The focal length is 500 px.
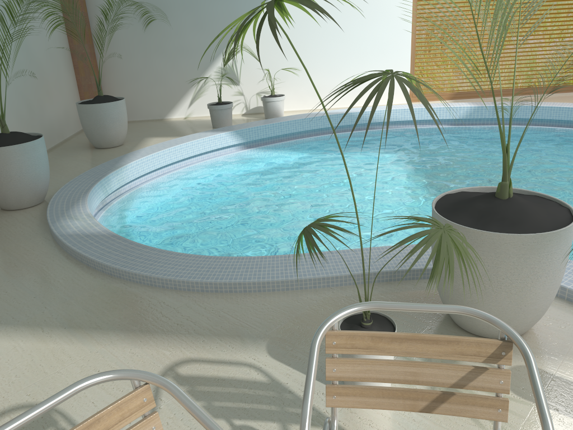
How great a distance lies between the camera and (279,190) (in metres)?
5.71

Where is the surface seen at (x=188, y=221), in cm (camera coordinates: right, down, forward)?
(-98, 6, 496)

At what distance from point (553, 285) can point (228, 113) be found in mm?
6262

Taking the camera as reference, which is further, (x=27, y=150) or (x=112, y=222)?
(x=112, y=222)

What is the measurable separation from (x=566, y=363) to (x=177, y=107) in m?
7.72

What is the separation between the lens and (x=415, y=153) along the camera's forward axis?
683cm

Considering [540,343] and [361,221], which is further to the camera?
[361,221]

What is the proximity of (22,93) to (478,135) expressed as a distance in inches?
256

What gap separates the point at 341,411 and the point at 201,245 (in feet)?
8.39

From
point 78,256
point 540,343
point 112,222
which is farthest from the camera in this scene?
point 112,222

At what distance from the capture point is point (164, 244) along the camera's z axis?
14.7 feet

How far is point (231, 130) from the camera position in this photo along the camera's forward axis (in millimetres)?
7341

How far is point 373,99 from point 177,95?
11.5 feet

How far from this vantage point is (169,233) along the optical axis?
470 cm

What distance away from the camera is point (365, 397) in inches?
61.1

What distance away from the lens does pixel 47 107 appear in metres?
7.16

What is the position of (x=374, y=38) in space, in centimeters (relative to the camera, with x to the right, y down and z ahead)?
(151, -303, 852)

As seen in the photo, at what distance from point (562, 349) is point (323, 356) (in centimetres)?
116

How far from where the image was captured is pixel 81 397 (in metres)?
2.30

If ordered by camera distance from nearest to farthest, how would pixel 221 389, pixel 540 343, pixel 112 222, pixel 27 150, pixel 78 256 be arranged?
pixel 221 389
pixel 540 343
pixel 78 256
pixel 27 150
pixel 112 222

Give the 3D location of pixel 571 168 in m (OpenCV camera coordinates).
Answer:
(3.36, -0.55, 5.85)

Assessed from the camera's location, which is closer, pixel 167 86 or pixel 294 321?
pixel 294 321

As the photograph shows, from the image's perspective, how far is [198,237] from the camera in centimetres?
457
